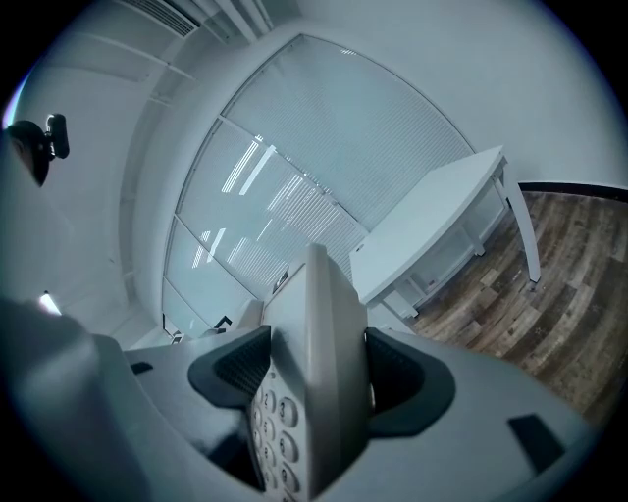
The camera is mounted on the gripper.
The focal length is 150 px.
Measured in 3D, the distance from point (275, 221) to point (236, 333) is 108 cm.
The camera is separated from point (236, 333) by 7 cm.
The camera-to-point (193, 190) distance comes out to 112 cm.
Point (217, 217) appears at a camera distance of 115 cm.
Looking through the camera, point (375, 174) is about 88 cm away.
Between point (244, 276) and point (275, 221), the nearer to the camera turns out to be point (275, 221).
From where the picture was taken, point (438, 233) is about 37 cm away.
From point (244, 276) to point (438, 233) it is 138 cm.
